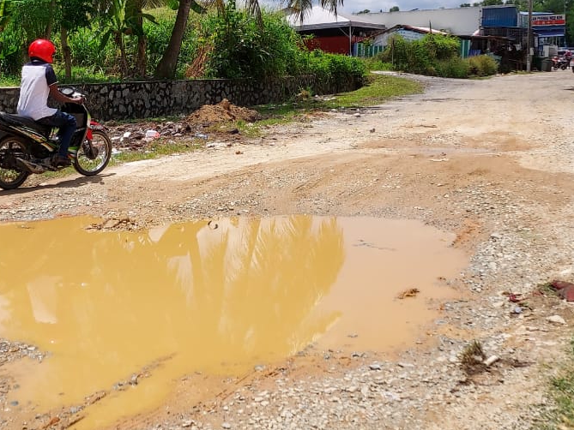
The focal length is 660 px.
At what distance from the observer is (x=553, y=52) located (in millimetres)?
57800

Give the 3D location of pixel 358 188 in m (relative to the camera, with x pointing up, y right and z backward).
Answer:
(0.32, 0.78, -7.67)

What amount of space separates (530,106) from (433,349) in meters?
14.6

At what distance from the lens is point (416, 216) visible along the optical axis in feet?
21.7

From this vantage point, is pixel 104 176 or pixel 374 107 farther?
pixel 374 107

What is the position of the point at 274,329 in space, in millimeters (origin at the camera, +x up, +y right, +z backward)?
(-686, -86, -4115)

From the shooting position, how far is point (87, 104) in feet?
40.0

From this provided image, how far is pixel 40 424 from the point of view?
2.94m

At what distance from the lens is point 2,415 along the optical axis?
9.81 feet

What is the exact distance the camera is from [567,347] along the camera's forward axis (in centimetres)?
375

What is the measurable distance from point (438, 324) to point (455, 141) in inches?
288

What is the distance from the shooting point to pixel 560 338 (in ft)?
12.7

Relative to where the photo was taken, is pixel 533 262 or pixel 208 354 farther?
pixel 533 262

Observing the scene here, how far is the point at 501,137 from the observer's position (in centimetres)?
1135

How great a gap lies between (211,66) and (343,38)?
2289 centimetres

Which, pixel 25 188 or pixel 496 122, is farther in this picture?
pixel 496 122

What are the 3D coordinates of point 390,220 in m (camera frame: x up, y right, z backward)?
(-0.04, 0.95, -6.50)

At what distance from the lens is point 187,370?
3.53 metres

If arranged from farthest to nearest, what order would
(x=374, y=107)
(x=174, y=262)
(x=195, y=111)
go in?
1. (x=374, y=107)
2. (x=195, y=111)
3. (x=174, y=262)

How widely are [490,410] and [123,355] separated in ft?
6.10

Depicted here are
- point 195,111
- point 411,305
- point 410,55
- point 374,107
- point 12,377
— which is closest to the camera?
point 12,377

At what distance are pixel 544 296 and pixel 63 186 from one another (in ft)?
17.7

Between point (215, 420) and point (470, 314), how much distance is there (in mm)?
1912
